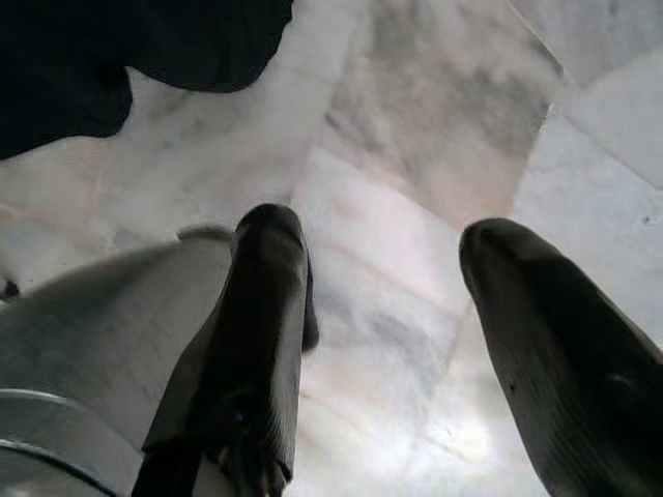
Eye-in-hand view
### If I'm looking through this camera, how far away is the point at (x=500, y=19) in cm? Round it. Return JSON.
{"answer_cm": 62}

### If I'm looking through this camera, how far away is the point at (x=231, y=124) in cm? Round it. Return JSON.
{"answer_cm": 63}

### If I'm looking through this camera, how far away is the point at (x=3, y=281) in cm? Round it. Return JSON.
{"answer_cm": 64}

### If I'm looking through this camera, how far away is the point at (x=92, y=174) in cm? Round it. Return JSON.
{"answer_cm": 65}

### If I'm looking through this camera, how far away is the point at (x=368, y=461) in cm? Round it. Return JSON.
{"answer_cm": 63}

### If I'm looking through this camera, how far away is the point at (x=627, y=288) in cm? Round it. Return JSON.
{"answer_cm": 62}

